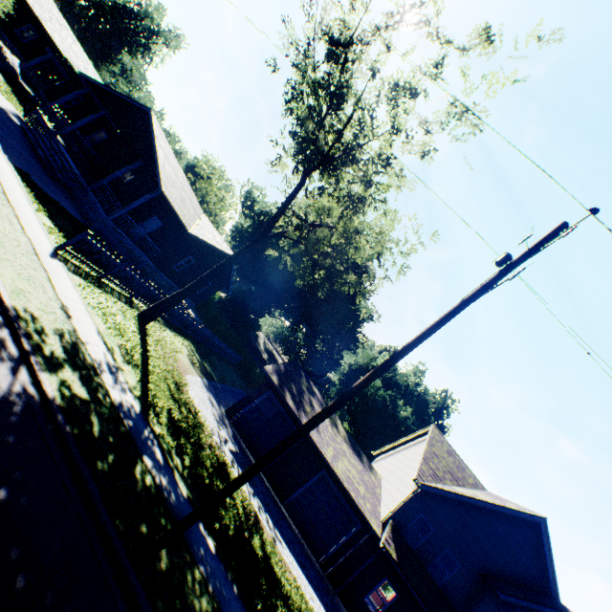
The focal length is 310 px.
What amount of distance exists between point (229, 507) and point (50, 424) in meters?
6.76

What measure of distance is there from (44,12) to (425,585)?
5455cm

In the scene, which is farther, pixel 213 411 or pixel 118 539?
pixel 213 411

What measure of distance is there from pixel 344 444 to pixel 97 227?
65.9 feet

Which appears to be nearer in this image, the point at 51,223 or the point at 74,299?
the point at 74,299

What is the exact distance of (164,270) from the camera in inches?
933

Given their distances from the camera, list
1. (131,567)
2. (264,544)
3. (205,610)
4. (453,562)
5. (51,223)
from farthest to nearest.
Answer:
(453,562), (51,223), (264,544), (205,610), (131,567)

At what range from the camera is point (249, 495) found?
42.4ft

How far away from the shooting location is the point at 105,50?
237ft

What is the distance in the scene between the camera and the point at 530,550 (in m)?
16.6

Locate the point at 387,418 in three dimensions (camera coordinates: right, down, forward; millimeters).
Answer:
(13151, 18073, 49219)

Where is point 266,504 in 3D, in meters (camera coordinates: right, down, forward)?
(-1.90, 9.48, 14.62)

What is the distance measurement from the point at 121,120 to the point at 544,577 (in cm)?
3581

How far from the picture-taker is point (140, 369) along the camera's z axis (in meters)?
11.0

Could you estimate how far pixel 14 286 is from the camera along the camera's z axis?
7195 mm

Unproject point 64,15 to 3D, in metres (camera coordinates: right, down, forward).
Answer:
(-52.18, -62.72, 66.12)

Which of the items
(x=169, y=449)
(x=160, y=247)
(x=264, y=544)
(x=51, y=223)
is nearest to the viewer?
(x=169, y=449)

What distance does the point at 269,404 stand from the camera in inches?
742

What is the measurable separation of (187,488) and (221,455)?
433cm

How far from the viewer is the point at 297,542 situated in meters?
15.4

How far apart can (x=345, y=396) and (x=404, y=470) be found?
1792 centimetres

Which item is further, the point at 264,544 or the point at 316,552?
the point at 316,552

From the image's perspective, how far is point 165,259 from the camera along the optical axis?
2280 cm
